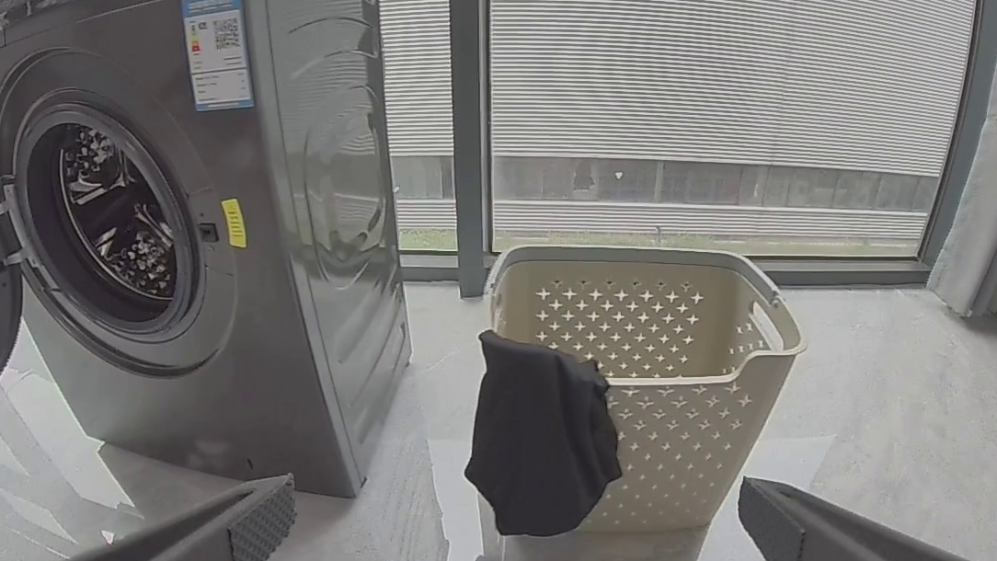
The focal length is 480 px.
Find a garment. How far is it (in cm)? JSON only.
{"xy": [543, 462], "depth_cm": 47.9}
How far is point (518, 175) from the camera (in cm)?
124.9
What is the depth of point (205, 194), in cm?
46.0
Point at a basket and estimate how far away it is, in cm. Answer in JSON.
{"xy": [690, 334], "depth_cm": 73.8}
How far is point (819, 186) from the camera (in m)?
1.224
